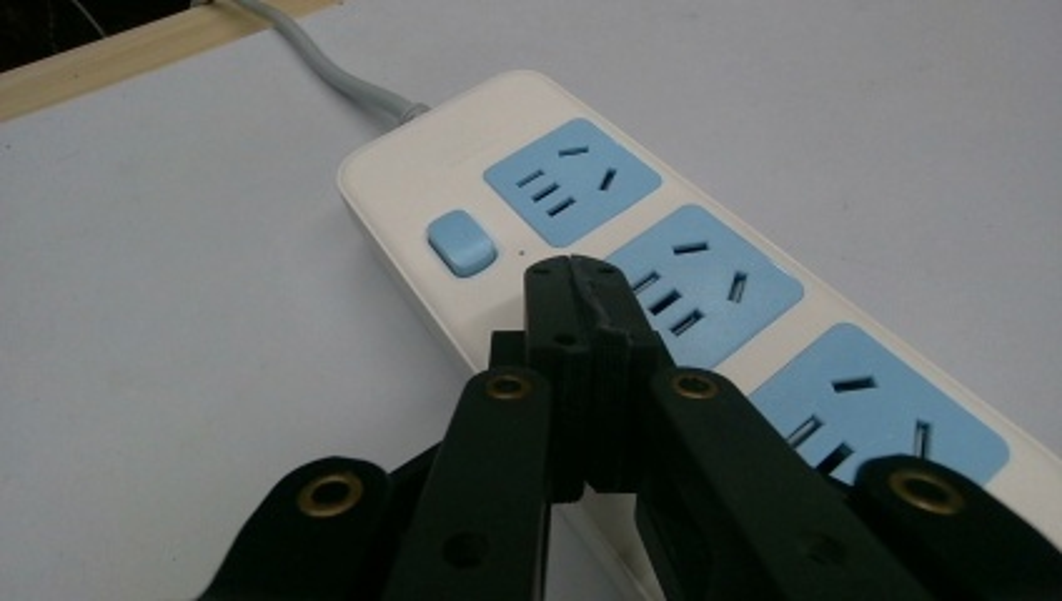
The real-world width of the blue switch seen at (462, 244) is close to 11 mm.
